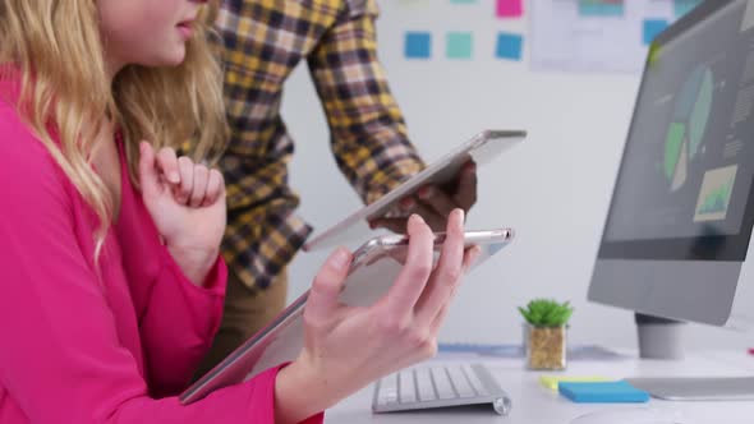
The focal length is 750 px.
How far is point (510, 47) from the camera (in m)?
2.035
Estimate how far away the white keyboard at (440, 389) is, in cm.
71.1
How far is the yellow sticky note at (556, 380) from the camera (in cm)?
82.7
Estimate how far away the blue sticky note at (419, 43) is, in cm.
201.6
